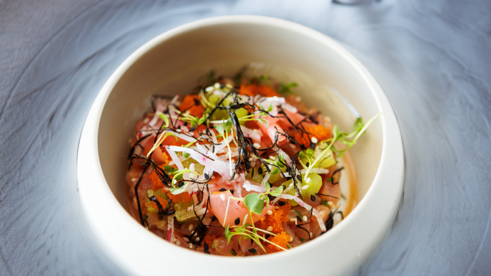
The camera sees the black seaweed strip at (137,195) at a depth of 22 centimetres.
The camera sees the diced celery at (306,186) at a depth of 22 centimetres.
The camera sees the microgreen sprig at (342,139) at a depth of 24 centimetres.
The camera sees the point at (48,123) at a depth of 22 centimetres.
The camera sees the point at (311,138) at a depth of 24 centimetres.
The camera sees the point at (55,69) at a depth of 23 centimetres.
